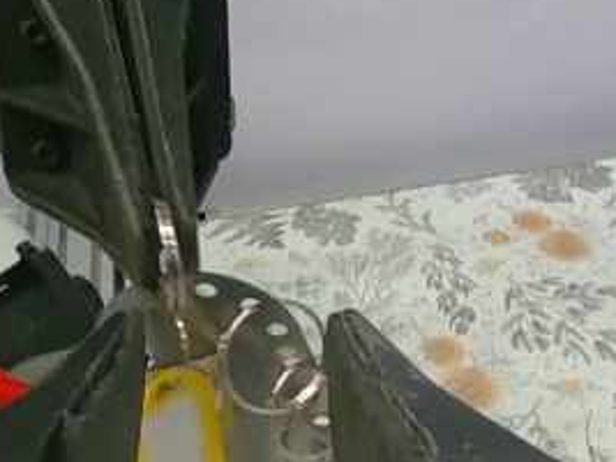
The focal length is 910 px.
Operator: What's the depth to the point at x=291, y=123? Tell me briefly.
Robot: The depth of the point at x=291, y=123 is 33.3 in.
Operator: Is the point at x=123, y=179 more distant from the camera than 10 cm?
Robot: yes
